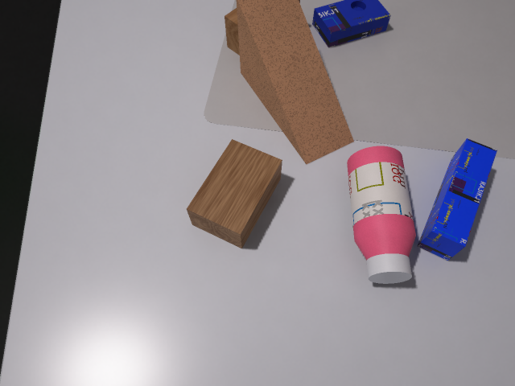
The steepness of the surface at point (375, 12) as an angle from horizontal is 0°.
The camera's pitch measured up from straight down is 28°.
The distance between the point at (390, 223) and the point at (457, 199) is 6.4 centimetres.
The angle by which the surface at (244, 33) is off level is 90°.
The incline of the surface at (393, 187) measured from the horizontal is 11°.
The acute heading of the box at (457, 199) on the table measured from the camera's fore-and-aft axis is 30°.
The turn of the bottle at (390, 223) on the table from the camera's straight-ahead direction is 2°.
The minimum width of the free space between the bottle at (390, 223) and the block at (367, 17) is 15.7 centimetres.
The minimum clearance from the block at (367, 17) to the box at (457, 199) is 16.8 centimetres.
